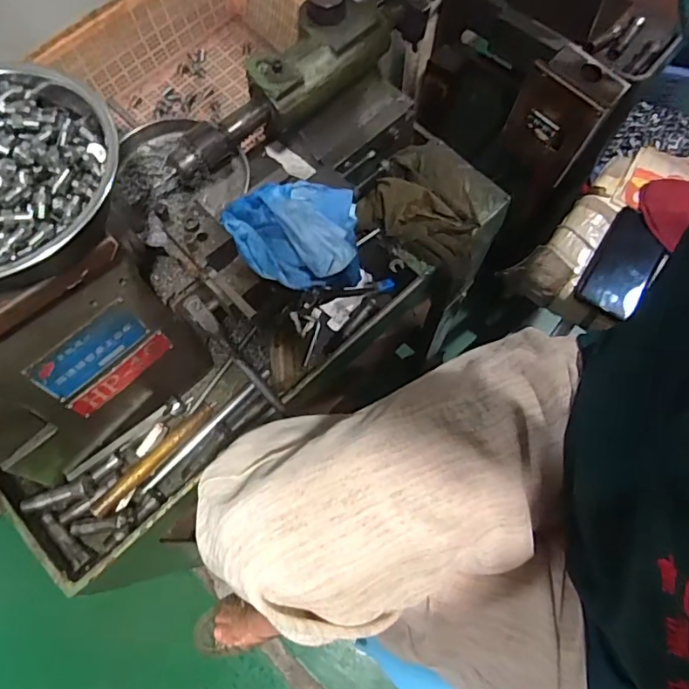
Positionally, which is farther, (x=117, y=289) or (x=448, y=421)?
(x=117, y=289)

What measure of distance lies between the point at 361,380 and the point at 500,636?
2.876ft

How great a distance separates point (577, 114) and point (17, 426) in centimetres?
82.7

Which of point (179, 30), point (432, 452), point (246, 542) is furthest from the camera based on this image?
point (179, 30)

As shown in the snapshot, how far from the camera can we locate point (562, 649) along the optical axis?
389 mm

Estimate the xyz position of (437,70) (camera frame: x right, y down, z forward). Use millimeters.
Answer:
(162, -478, 927)

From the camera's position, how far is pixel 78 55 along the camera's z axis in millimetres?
669

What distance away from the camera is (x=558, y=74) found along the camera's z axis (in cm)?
76.9

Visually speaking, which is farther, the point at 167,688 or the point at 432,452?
the point at 167,688

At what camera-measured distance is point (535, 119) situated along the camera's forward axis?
84.1 cm

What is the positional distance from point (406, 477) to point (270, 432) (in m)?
0.15

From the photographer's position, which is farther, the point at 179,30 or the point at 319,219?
the point at 179,30

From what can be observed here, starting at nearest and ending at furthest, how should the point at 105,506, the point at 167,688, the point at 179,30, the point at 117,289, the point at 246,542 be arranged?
the point at 246,542 → the point at 117,289 → the point at 105,506 → the point at 179,30 → the point at 167,688

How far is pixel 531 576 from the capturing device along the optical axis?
15.90 inches

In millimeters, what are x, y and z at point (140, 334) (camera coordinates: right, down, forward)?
(-193, -10, 505)

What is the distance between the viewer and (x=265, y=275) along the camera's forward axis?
0.46m

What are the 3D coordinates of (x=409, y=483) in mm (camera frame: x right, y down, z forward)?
(46, 98, 376)

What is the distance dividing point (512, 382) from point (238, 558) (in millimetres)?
252

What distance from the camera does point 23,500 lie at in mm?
580

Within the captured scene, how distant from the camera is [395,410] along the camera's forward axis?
0.42 m

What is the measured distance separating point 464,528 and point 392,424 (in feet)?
0.29

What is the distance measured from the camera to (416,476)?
37.9 cm

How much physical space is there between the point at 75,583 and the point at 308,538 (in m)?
0.34
